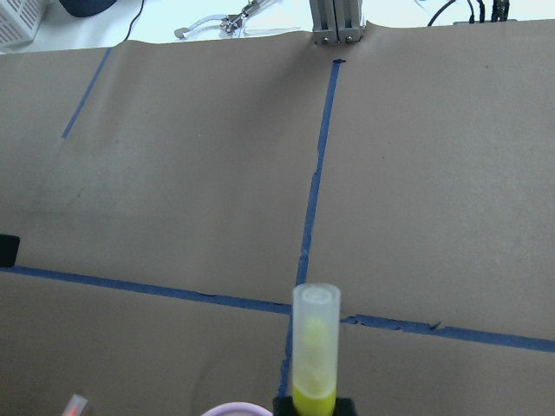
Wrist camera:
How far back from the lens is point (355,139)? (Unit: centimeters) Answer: 47.9 centimeters
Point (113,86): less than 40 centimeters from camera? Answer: no
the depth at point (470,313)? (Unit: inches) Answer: 14.2 inches
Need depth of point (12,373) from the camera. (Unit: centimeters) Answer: 43.8 centimeters
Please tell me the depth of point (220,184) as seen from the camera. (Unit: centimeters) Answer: 49.5 centimeters
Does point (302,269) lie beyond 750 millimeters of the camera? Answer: no
